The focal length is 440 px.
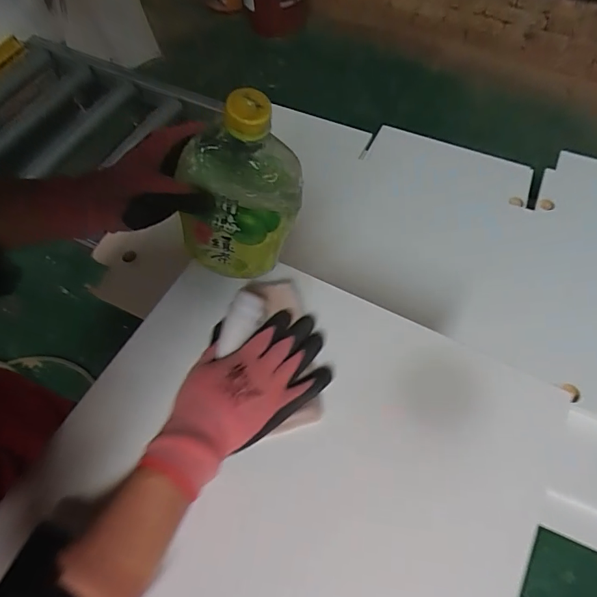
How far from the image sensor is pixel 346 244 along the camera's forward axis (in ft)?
4.37

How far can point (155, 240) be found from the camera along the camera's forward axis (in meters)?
1.07

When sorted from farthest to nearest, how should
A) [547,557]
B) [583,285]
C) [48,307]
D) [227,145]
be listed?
[48,307] > [583,285] > [547,557] > [227,145]

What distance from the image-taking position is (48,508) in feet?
1.27

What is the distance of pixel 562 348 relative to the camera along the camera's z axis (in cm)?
126.2

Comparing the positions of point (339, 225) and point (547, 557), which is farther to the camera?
point (339, 225)

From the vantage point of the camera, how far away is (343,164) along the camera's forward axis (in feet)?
4.05

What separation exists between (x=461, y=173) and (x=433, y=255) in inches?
9.34

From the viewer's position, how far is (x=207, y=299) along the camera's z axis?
484 mm

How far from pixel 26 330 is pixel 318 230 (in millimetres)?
998

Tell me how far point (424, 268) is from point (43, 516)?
1128mm

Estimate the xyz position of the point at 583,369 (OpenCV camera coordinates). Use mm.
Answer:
(801, 198, 1249)

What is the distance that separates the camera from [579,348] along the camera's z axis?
1.24 metres

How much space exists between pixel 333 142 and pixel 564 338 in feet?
2.78

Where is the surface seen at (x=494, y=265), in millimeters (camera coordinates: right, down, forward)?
(537, -92, 1218)

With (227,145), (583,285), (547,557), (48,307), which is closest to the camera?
(227,145)

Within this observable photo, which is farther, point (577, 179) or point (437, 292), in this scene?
point (437, 292)

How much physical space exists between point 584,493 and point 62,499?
2.606 ft

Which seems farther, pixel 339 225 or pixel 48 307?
pixel 48 307

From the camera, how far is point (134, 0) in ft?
7.17

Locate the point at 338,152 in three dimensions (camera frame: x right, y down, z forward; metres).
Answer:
(0.111, -0.403, 1.228)

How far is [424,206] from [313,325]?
843mm

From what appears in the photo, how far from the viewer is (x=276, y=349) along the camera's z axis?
0.43m
